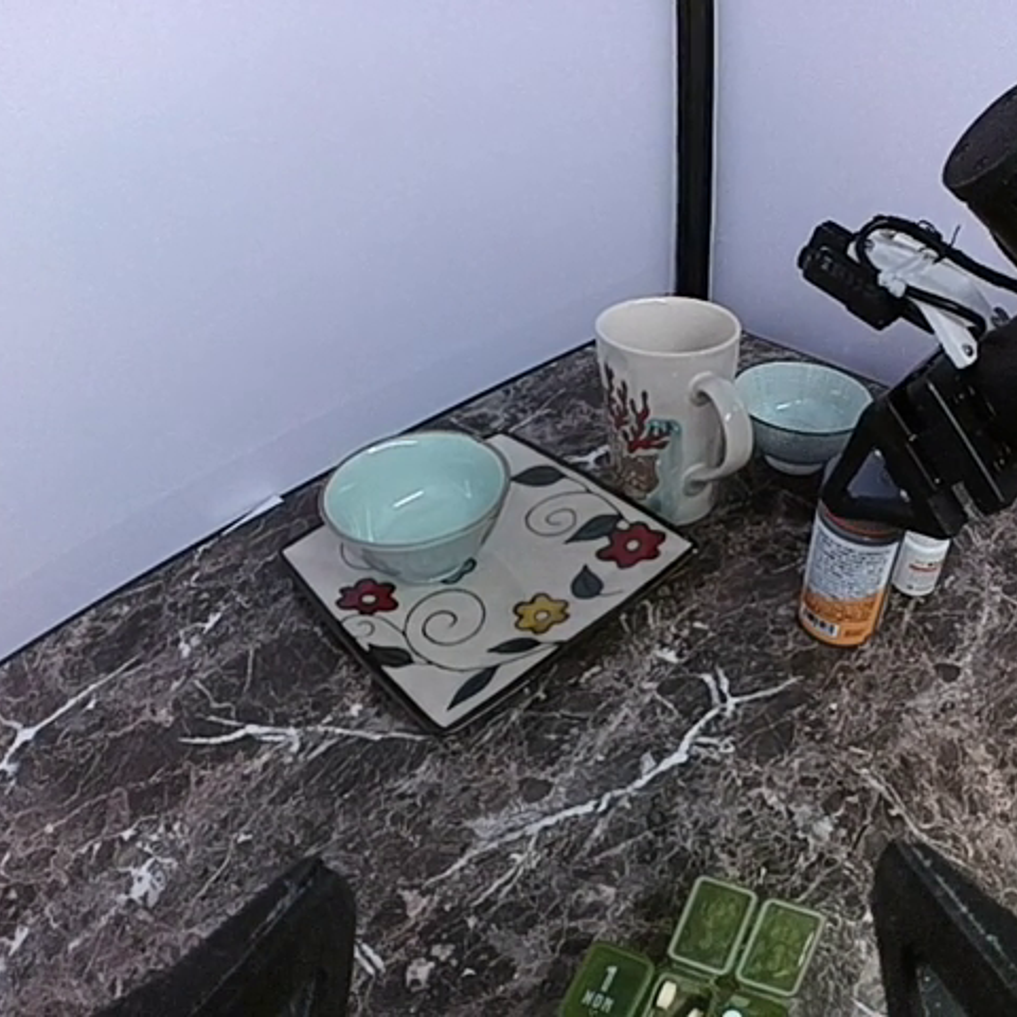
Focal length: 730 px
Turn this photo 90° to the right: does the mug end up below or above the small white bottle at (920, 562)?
above

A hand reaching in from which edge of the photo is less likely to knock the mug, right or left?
left

